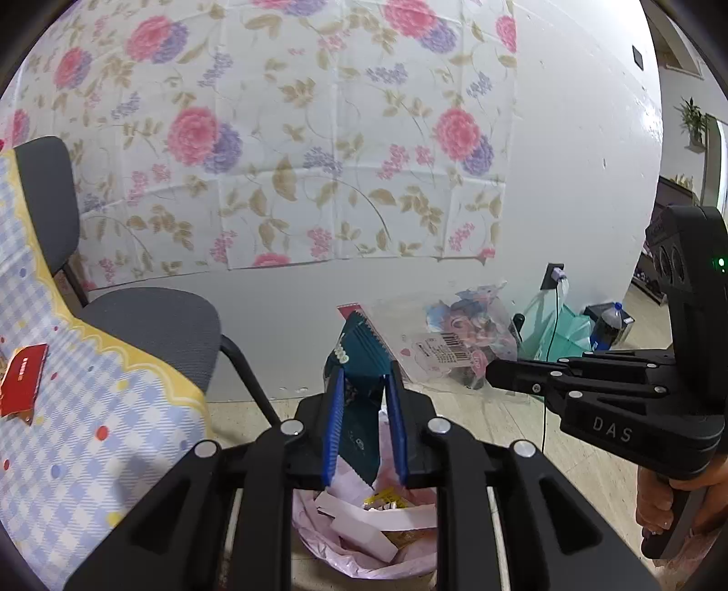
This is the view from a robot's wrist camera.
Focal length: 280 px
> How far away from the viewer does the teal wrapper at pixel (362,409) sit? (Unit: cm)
11.8 cm
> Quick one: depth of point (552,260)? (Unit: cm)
69.4 cm
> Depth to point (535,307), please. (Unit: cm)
78.5 cm
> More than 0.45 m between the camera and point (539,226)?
yes
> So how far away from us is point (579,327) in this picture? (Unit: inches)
26.9 in
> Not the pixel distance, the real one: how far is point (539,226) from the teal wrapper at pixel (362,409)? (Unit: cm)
73.7 cm
